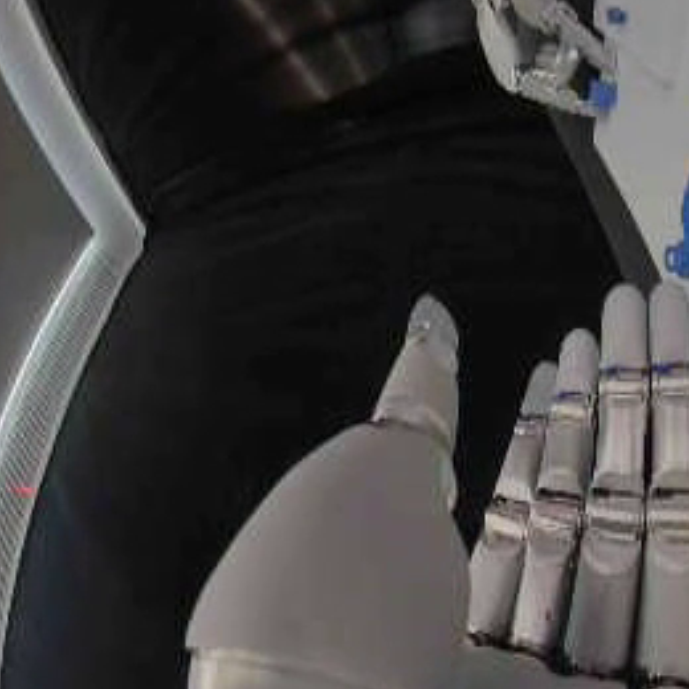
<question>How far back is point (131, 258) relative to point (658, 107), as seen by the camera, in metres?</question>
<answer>1.31</answer>
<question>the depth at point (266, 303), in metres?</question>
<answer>1.13</answer>
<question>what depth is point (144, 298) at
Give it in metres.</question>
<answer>1.43</answer>
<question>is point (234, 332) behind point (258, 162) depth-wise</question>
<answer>No.</answer>
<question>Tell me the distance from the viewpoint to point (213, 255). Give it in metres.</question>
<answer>1.40</answer>
